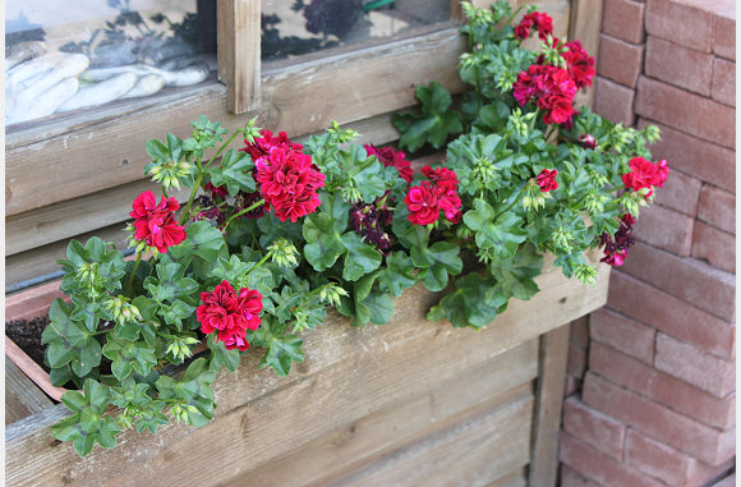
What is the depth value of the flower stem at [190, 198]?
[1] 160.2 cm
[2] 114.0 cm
1
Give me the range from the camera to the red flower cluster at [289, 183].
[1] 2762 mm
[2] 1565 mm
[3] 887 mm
2
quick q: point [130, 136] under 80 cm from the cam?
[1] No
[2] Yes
1
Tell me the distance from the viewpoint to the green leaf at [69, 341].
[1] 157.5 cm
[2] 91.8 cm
1
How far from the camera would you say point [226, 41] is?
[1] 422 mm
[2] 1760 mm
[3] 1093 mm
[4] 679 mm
2
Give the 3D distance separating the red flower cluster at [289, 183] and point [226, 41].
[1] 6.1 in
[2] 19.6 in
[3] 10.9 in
3
